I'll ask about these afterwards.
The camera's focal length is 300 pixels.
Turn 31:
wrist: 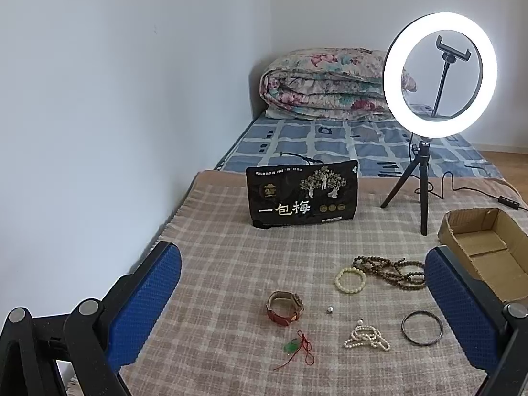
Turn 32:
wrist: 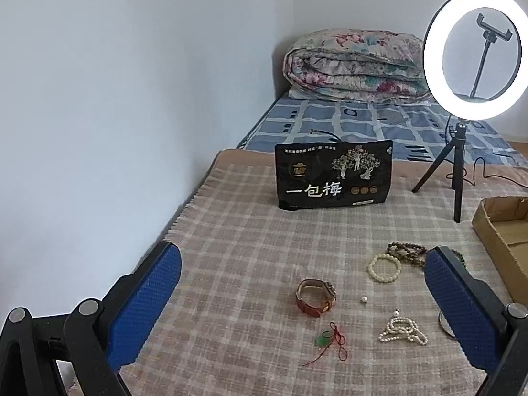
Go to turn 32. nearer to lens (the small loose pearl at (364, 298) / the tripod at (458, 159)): the small loose pearl
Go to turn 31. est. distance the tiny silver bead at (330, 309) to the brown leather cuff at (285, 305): 8 centimetres
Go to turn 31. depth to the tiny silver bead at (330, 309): 44 centimetres
